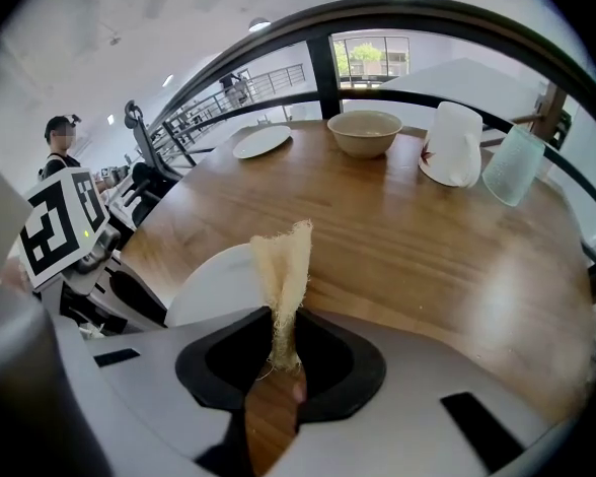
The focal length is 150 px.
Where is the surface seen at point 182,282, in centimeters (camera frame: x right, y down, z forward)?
(-16.0, 6.3, 18.0)

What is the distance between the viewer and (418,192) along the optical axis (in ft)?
0.55

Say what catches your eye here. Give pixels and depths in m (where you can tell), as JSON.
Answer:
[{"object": "tumbler", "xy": [513, 163]}, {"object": "sponge", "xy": [284, 270], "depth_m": 0.104}]

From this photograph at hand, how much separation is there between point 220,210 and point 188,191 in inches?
6.90

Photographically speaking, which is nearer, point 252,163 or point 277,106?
point 252,163

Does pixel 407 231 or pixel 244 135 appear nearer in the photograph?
pixel 407 231

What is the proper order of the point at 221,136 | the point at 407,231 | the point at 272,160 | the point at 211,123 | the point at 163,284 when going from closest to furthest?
the point at 407,231 < the point at 163,284 < the point at 272,160 < the point at 211,123 < the point at 221,136

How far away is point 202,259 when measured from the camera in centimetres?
19.3

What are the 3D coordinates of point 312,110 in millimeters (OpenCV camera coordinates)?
(53, -415, 411)

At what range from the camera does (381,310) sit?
0.12 metres

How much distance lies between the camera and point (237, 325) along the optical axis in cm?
7.3

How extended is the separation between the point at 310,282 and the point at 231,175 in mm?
277

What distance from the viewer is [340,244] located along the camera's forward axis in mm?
160

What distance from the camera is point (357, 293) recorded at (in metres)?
0.13

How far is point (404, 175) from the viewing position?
188 millimetres

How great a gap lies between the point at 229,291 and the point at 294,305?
9.4cm

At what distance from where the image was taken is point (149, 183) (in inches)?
29.84

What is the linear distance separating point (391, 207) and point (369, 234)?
0.161 ft
